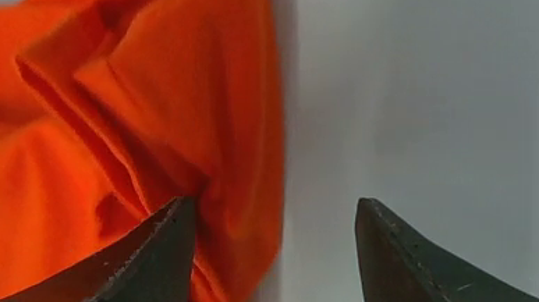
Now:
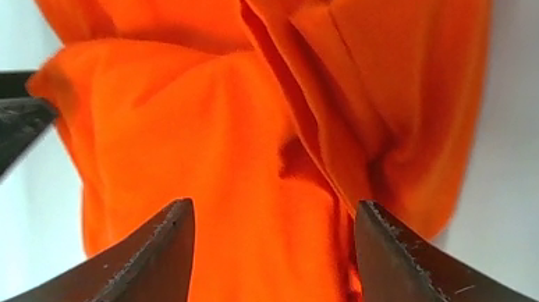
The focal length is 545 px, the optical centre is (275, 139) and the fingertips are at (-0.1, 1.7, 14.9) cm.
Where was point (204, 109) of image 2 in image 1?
[14, 181]
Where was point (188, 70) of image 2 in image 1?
out of view
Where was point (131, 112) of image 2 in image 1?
out of view
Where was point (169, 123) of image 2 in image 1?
out of view
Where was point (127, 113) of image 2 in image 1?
out of view
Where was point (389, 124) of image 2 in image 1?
[194, 164]
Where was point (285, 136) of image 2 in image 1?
[99, 193]
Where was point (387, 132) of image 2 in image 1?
[195, 172]
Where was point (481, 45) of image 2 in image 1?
[271, 83]
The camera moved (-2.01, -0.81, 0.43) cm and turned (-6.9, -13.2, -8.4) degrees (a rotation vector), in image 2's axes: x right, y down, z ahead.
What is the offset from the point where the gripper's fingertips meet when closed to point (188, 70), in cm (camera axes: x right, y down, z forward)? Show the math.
Match in image 1: out of view, so can't triangulate
Estimated depth ≈ 21.3 cm
Right of the camera = (x - centre x) * depth / focal length = (188 - 275) * 21.3 / 545 = -3.4 cm
Down from the camera = (y - centre y) * depth / focal length = (70 - 139) * 21.3 / 545 = -2.7 cm
Offset = (right, down, depth) - fingertips = (-3.4, -2.7, 21.3) - (-0.1, 1.7, 14.9) = (-3.3, -4.4, 6.4) cm
Between the fingers? no
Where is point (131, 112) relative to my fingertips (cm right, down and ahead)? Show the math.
Match in image 1: out of view, so can't triangulate
Estimated depth ≈ 22.5 cm
Right of the camera = (x - centre x) * depth / focal length = (131 - 275) * 22.5 / 545 = -5.9 cm
Down from the camera = (y - centre y) * depth / focal length = (112 - 139) * 22.5 / 545 = -1.1 cm
Offset = (right, down, depth) - fingertips = (-5.9, -1.1, 22.5) - (-0.1, 1.7, 14.9) = (-5.8, -2.8, 7.6) cm
Between the fingers? no
